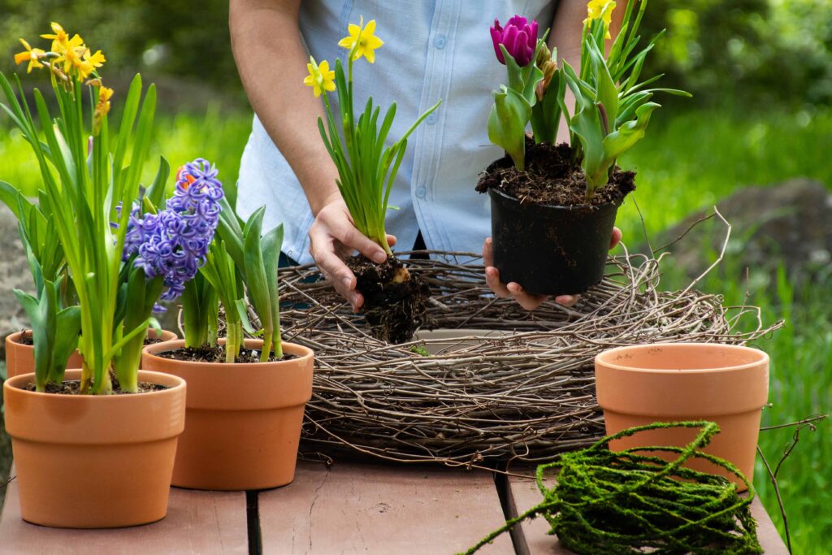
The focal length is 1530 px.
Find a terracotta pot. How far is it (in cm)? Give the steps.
Location: (686, 396)
Endpoints: (595, 378), (760, 411)
Size in the image = sqrt((760 - 595)**2 + (411 - 378)**2) = 168 px
Physical size ~ 13.2 cm
Depth = focal length * physical size / size in the image = 1530 * 13.2 / 168 = 120.2 cm
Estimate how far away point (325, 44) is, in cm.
174.9
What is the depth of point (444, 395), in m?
1.29
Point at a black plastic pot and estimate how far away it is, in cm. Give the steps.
Location: (550, 243)
Endpoints: (491, 235), (607, 251)
Size in the image = sqrt((607 - 491)**2 + (251 - 235)**2) = 117 px
Physical size ~ 10.9 cm
Depth = focal length * physical size / size in the image = 1530 * 10.9 / 117 = 142.5 cm
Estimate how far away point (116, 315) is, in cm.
117.2
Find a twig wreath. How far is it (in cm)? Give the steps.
Location: (484, 366)
Endpoints: (314, 387), (780, 324)
Size in the image = sqrt((780 - 314)**2 + (387 - 324)**2) = 470 px
Physical size ~ 40.7 cm
Depth = focal length * physical size / size in the image = 1530 * 40.7 / 470 = 132.5 cm
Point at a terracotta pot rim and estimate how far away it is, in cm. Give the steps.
Location: (224, 365)
Endpoints: (141, 351), (313, 356)
Size in the image = sqrt((313 - 141)**2 + (356 - 351)**2) = 172 px
Physical size ~ 14.2 cm
Depth = focal length * physical size / size in the image = 1530 * 14.2 / 172 = 126.3 cm
